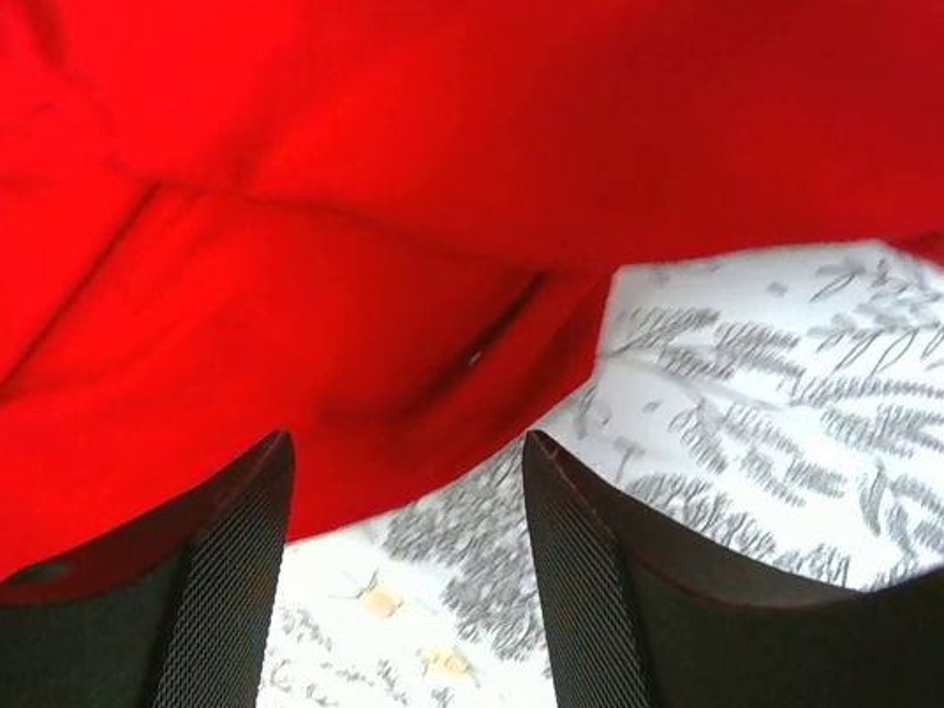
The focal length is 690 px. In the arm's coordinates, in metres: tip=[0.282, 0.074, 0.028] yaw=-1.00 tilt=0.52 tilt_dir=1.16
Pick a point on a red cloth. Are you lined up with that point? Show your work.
Red cloth: pixel (198, 189)
Where the gripper would land: (427, 409)
Gap right in the image ≈ -0.053 m
Gap up in the image ≈ 0.048 m
Image right, in the arm's axes = (cos(yaw), sin(yaw)) = (cos(-1.00), sin(-1.00)) = (0.540, -0.841)
Image up, in the arm's axes = (-sin(yaw), cos(yaw)) = (0.841, 0.540)
Move = gap right × image right + gap up × image up = -0.053 × (0.540, -0.841) + 0.048 × (0.841, 0.540) = (0.012, 0.070) m
Goal = tip + move = (0.282, 0.074) + (0.012, 0.070) = (0.294, 0.144) m
Distance to move = √(0.012² + 0.070²) = 0.071 m
Lined up (within 0.02 m)? 0.071 ≥ 0.02, so no
